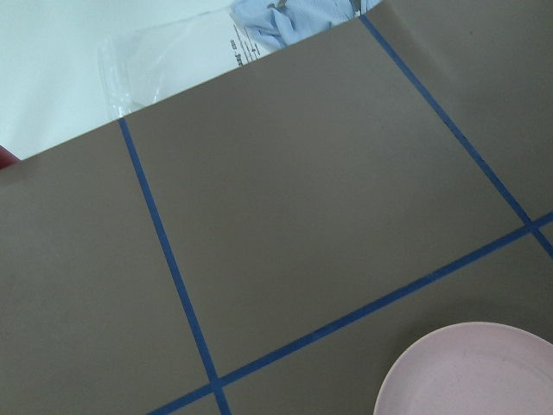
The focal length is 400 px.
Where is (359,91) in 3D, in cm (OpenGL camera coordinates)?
(11.6, 16.6, -56.3)

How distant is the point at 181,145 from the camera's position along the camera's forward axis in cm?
55.5

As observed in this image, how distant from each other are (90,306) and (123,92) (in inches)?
16.01

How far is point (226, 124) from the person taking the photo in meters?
0.561

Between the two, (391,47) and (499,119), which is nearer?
(499,119)

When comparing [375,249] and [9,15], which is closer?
[375,249]

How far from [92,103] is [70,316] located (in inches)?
15.99

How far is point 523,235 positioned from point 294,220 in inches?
10.50

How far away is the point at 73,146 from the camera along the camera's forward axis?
0.571m

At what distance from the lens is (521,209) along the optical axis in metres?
0.477

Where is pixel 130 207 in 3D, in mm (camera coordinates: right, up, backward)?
(-191, 4, -526)

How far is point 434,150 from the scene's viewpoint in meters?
0.517

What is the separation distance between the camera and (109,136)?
57.3 cm

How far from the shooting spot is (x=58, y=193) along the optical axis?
0.544 meters

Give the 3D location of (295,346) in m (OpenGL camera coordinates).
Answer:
(0.021, -0.150, -0.442)

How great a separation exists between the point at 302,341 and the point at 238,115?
31.6 cm

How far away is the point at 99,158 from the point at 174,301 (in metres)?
0.235

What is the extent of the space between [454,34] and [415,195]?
0.271 m

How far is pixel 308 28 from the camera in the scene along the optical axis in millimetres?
732

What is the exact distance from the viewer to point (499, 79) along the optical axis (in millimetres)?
549

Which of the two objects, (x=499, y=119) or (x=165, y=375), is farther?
(x=499, y=119)

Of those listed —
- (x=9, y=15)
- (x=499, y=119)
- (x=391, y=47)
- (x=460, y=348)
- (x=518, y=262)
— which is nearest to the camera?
(x=460, y=348)

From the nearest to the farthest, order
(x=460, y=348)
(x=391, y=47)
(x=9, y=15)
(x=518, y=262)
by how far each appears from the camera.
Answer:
(x=460, y=348), (x=518, y=262), (x=391, y=47), (x=9, y=15)
